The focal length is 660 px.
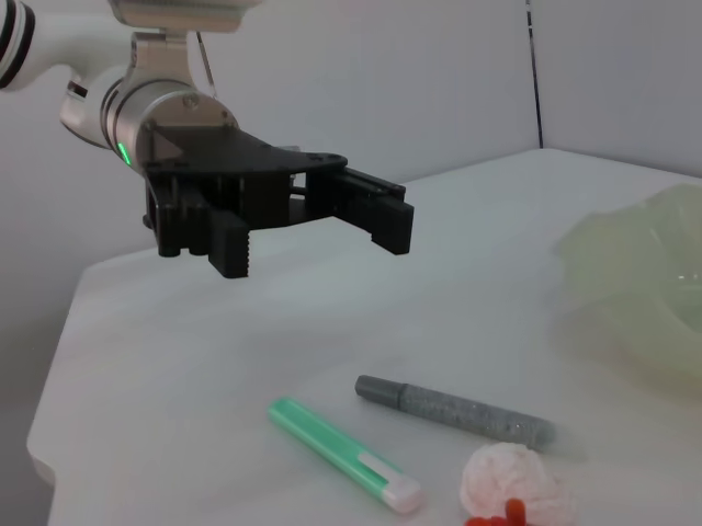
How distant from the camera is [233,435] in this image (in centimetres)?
36.9

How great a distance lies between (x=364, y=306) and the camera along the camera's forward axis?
0.505m

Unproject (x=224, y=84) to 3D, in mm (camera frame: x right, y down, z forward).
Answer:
(-155, -207, 771)

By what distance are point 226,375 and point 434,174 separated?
501 mm

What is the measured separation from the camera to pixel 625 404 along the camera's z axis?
33.1cm

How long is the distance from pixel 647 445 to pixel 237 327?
310 millimetres

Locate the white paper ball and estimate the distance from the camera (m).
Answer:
(513, 484), 0.281 m

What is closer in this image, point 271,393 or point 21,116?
point 271,393

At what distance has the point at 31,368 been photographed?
2.616 ft

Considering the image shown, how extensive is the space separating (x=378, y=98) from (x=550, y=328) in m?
0.486

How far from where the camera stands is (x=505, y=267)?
52.7 cm

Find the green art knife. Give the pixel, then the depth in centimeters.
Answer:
(339, 454), 31.8 centimeters

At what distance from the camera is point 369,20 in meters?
0.796

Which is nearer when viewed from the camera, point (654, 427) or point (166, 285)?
point (654, 427)

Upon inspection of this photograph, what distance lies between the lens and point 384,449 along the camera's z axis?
332mm

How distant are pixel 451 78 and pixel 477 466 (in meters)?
0.642

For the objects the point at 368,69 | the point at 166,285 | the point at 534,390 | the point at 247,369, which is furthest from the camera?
the point at 368,69

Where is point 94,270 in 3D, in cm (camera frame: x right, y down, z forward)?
(-29.1, 0.7, 73.8)

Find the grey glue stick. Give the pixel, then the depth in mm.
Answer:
(456, 410), 333 mm

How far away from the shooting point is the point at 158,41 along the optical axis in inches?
14.67
